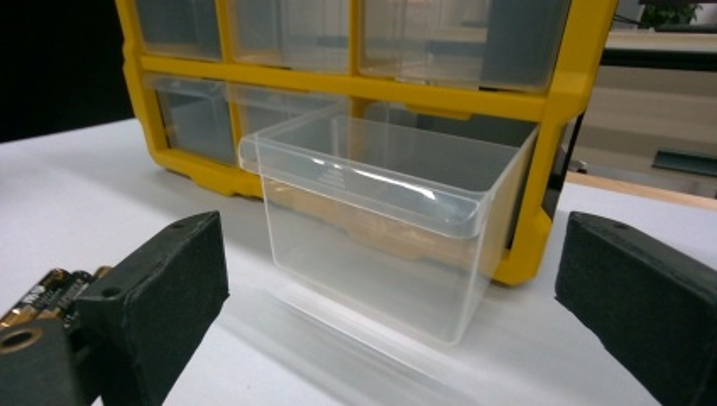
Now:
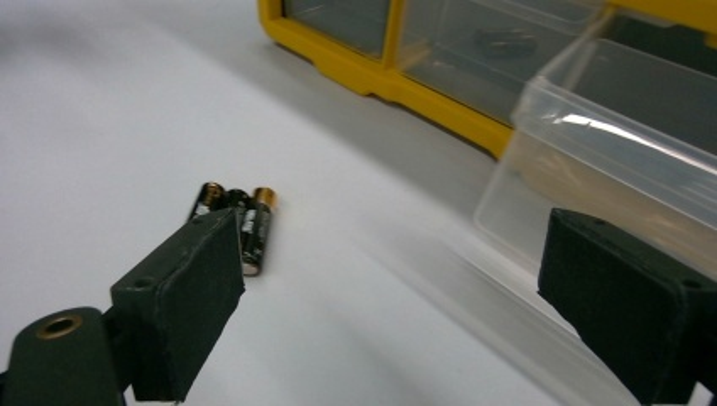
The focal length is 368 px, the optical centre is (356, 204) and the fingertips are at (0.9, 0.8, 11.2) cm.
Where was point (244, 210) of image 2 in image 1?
[80, 285]
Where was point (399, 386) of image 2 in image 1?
out of view
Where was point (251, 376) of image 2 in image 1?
out of view
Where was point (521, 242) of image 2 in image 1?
[322, 276]
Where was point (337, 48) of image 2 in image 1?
[207, 163]
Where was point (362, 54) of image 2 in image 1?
[227, 165]
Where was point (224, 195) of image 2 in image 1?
[66, 277]
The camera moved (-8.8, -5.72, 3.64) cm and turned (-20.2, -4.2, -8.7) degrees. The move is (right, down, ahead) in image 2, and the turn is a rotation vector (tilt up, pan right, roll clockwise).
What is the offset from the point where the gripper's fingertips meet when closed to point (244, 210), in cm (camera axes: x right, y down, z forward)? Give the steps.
Same point in image 1: (80, 285)
Lens distortion: small
With the camera's turn undone = (80, 285) rotated by (20.2, 4.2, 8.7) degrees = (120, 114)
Shift in x = 120 - 244 = -124 px
Pixels from centre = 120 - 356 = -236 px
Depth = (focal length * move right - pixels from centre * move ahead) / shift = (368 * (-8.8) - (-236) * 3.64) / (-124) = (-3238.4 - (-859.04)) / (-124) = -2379.36 / (-124) = 19.2 cm
Right of the camera = (x - centre x) * depth / focal length = (244 - 356) * 19.2 / 368 = -5.8 cm
Down from the camera = (y - centre y) * depth / focal length = (210 - 204) * 19.2 / 368 = 0.3 cm
From the fingertips = (right, down, depth) - fingertips = (-5.8, 0.3, 19.2) - (0.9, 0.8, 11.2) = (-6.7, -0.5, 8.0) cm
Between the fingers? no
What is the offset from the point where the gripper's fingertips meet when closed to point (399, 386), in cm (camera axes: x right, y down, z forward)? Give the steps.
Same point in image 1: out of view, so can't triangulate
Estimated depth ≈ 15.0 cm
Right of the camera = (x - centre x) * depth / focal length = (399 - 356) * 15.0 / 368 = 1.8 cm
Down from the camera = (y - centre y) * depth / focal length = (386 - 204) * 15.0 / 368 = 7.4 cm
From the fingertips = (right, down, depth) - fingertips = (1.8, 7.4, 15.0) - (0.9, 0.8, 11.2) = (0.9, 6.6, 3.8) cm
Between the fingers? no
